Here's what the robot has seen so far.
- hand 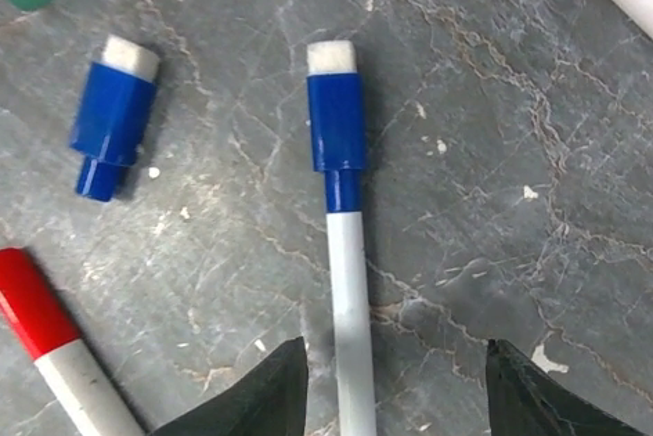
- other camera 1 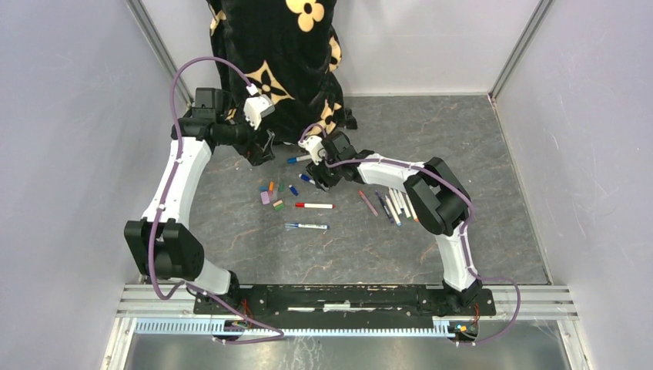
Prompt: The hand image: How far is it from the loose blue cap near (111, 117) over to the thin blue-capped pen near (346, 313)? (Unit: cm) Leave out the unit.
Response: 7.6

